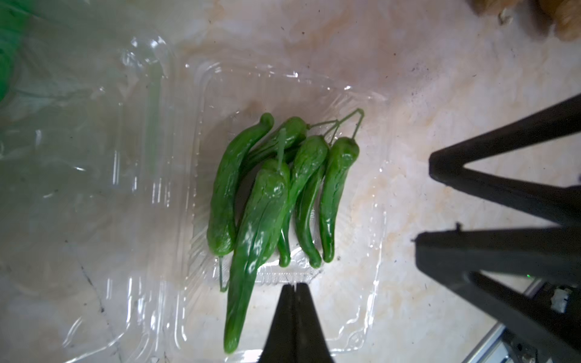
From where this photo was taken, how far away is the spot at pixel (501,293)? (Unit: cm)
6.3 centimeters
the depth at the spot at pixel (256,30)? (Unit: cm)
16.6 centimeters
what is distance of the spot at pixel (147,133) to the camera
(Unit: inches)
6.0 inches
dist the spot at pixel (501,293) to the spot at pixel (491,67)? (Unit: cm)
27.4 centimeters
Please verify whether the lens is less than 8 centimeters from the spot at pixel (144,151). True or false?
False
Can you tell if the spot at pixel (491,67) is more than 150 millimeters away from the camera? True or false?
True
